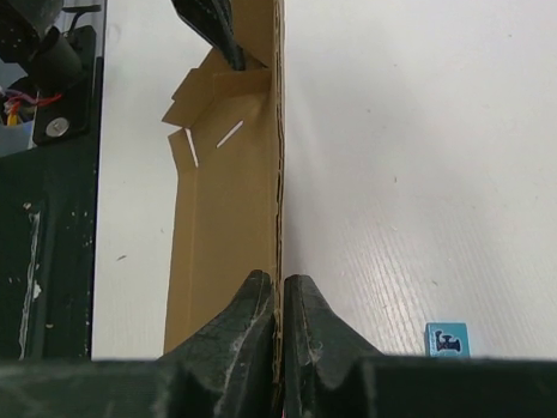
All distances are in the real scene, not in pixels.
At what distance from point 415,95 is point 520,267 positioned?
0.687ft

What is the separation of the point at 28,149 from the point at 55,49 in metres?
0.121

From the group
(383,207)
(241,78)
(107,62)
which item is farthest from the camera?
(107,62)

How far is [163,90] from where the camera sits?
57.3 centimetres

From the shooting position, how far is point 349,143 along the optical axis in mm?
473

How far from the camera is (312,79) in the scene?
1.741ft

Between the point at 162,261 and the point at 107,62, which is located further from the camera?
the point at 107,62

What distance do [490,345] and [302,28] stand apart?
1.377ft

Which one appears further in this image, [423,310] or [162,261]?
[162,261]

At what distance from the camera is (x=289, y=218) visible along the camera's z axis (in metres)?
0.441

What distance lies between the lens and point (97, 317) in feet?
1.407

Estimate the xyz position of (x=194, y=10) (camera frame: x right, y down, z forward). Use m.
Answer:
(-0.057, -0.135, 0.325)

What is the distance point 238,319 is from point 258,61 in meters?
0.257

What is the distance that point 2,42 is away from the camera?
1.706 ft

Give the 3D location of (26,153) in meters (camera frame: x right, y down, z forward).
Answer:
(-0.297, -0.065, 0.561)

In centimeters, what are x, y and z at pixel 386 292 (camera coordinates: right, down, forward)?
(8.9, 6.9, 38.5)

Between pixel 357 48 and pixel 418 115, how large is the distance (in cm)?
12.3

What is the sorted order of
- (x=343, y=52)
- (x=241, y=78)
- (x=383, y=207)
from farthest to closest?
(x=343, y=52) > (x=383, y=207) > (x=241, y=78)

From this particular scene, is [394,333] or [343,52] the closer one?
[394,333]

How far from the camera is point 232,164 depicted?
1.203 feet

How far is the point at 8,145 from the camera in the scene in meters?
0.577

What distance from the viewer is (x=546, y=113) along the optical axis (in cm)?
44.4

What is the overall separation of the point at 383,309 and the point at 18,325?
0.337 m
